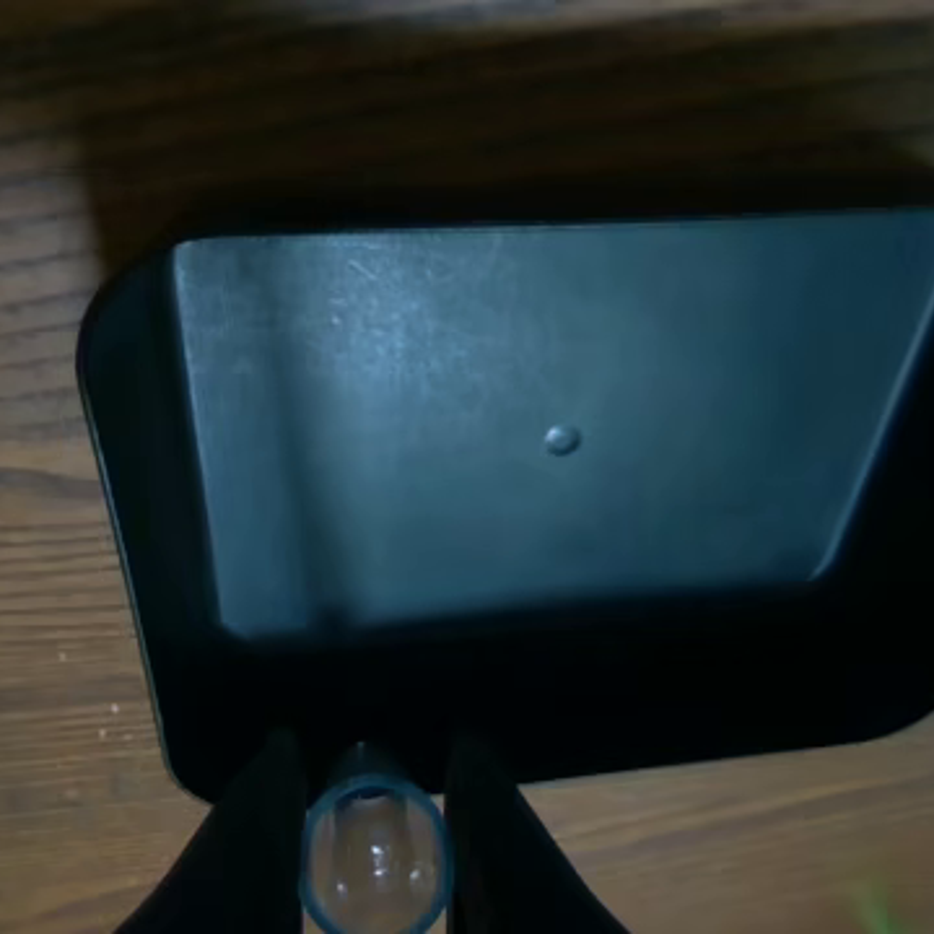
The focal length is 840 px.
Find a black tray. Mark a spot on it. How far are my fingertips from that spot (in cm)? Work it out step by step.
Where the fingertips would meet: at (373, 780), depth ≈ 9.6 cm
Black tray: at (592, 491), depth ≈ 19.8 cm
Ahead = object depth - fingertip depth = 19.8 - 9.6 = 10.2 cm
Right of the fingertips ≈ 5.2 cm
Down from the fingertips ≈ -3.0 cm
Straight-line distance = sqrt(ahead^2 + right^2 + down^2) = sqrt(10.2^2 + 5.2^2 + (-3.0)^2) = 11.8 cm
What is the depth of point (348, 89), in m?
0.144
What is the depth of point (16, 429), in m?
0.172
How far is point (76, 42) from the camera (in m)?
0.135
